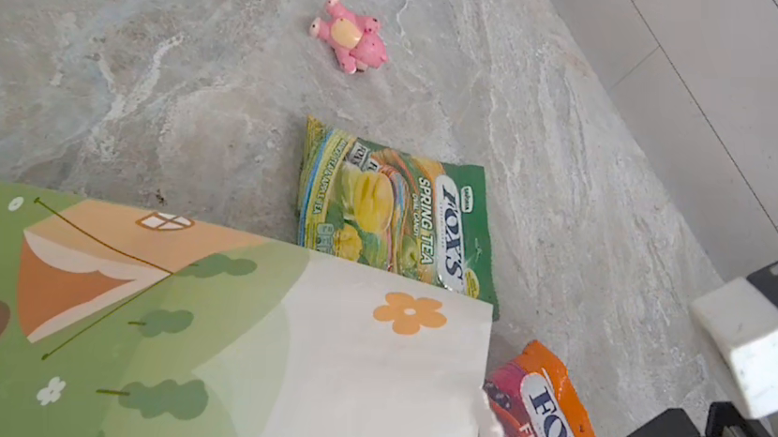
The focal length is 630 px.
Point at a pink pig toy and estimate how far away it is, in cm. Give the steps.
Location: (351, 33)
Edge pixels: (326, 5), (380, 66)
Apparent size = √((380 - 326)² + (66 - 5)²) = 81 px
Real size ≈ 6.7 cm
Distance from the camera = focal length × real size / apparent size = 630 × 6.7 / 81 = 52.1 cm
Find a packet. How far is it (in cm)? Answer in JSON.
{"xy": [389, 208], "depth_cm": 48.3}
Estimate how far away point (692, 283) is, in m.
0.656
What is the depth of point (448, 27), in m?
0.624
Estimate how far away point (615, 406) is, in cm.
53.5
